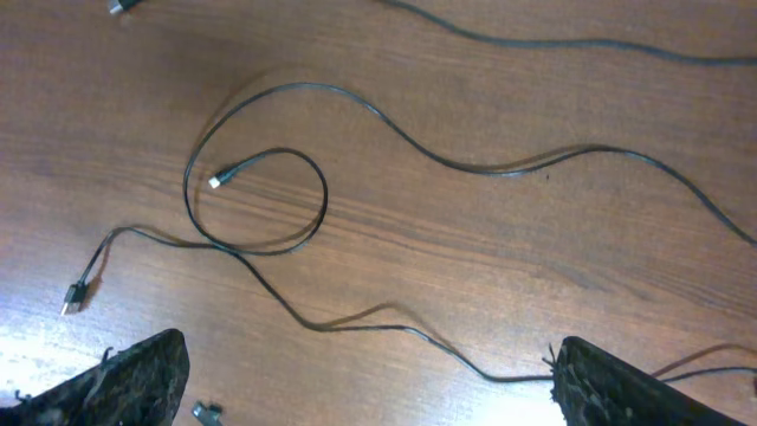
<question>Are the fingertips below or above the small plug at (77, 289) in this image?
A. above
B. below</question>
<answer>B</answer>
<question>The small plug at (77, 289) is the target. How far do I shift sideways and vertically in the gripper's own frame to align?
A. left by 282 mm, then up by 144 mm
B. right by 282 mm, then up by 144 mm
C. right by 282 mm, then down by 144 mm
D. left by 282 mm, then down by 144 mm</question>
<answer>D</answer>
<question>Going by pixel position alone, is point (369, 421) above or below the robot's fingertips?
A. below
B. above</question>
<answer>A</answer>
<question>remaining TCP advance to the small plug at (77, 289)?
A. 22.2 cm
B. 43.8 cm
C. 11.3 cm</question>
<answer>A</answer>
